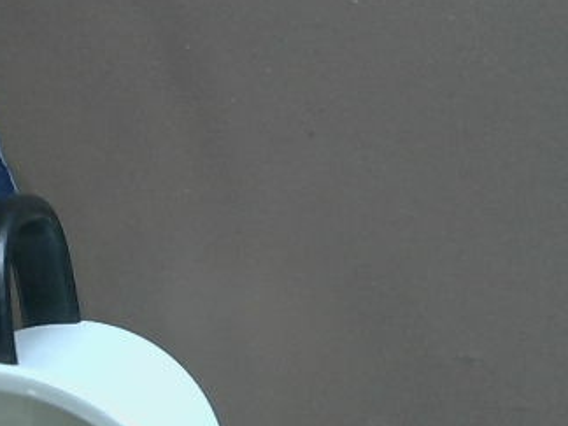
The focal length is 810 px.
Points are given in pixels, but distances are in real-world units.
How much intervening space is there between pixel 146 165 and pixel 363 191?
0.196 ft

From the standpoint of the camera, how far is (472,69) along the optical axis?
22.4 cm

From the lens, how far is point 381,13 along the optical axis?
223mm

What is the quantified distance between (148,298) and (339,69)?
0.082 m

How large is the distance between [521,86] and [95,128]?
0.374ft

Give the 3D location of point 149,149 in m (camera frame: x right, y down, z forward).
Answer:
(-0.037, -0.018, 0.224)

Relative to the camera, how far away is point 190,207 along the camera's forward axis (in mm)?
225

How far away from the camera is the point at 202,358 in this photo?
0.226 m

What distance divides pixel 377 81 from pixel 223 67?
41 millimetres

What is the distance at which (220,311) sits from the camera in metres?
0.226

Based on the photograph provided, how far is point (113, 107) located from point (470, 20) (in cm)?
9.8

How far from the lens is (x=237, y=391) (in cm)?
22.7

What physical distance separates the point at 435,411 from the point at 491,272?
1.60 inches

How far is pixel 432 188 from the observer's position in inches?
8.89

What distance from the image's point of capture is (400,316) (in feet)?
0.744

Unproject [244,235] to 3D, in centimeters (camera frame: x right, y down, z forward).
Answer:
(-1.1, 0.6, 22.5)

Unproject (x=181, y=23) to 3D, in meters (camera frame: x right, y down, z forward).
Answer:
(-0.028, -0.052, 0.222)

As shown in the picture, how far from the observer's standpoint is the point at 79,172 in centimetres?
22.3
